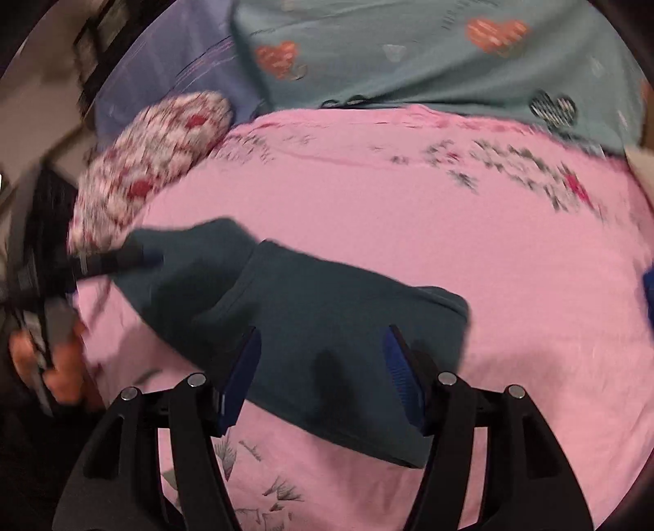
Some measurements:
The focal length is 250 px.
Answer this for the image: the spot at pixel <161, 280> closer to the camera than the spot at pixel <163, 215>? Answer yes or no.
Yes.
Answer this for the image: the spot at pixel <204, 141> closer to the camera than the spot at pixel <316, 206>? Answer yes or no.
No.
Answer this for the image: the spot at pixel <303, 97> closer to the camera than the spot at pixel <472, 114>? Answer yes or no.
No.
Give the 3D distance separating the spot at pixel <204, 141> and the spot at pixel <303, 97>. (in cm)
32.7 cm.
